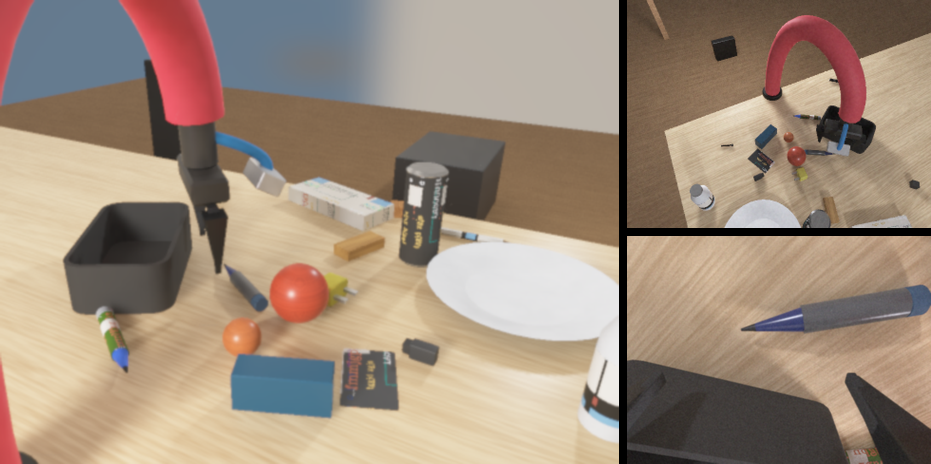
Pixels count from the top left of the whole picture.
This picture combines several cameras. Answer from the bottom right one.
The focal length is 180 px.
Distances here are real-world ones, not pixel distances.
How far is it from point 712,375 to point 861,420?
0.474ft

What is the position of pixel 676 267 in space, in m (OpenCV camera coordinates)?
(-0.062, -0.049, 0.107)

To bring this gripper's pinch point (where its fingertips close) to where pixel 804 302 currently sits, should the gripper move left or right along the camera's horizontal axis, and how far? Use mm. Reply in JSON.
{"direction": "right", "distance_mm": 30}

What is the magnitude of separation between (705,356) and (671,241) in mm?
75

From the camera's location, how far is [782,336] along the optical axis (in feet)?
0.425

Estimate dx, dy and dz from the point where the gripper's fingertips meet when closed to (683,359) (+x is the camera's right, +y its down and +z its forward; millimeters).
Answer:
(-60, -8, 34)

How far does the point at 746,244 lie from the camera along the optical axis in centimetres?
10.2

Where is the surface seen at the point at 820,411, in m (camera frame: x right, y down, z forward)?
(0.035, 0.052, 0.150)

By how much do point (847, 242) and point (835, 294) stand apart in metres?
0.029

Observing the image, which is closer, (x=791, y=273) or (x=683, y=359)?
(x=791, y=273)

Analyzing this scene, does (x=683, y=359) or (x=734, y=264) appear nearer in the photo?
(x=734, y=264)

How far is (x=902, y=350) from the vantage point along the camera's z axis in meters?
0.137

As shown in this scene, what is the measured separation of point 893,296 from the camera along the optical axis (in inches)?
4.04

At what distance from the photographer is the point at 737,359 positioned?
0.454 feet

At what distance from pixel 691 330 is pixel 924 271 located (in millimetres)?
157

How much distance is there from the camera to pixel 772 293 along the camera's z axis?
4.54 inches

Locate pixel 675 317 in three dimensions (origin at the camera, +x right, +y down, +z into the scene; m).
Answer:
(-0.070, -0.022, 0.122)

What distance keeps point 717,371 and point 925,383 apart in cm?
17.5

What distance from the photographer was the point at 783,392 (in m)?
0.155

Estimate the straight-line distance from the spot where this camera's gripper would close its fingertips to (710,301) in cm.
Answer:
5.9

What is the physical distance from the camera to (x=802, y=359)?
5.49 inches

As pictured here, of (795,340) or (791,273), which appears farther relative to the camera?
(795,340)

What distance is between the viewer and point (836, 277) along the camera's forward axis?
0.367 ft

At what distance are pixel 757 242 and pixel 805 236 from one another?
0.090ft
